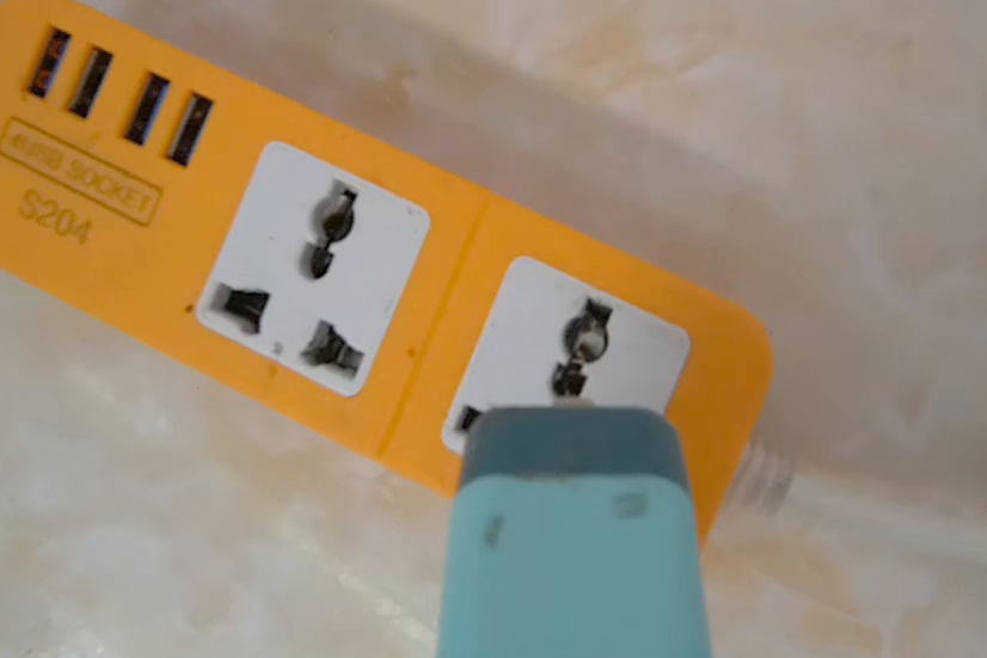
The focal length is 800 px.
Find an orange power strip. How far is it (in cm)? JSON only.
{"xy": [117, 201], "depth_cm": 14.5}
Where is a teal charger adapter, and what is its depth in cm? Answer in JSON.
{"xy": [571, 649], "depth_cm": 7.2}
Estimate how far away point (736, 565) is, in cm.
16.0
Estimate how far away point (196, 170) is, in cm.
14.4
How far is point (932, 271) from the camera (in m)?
0.160
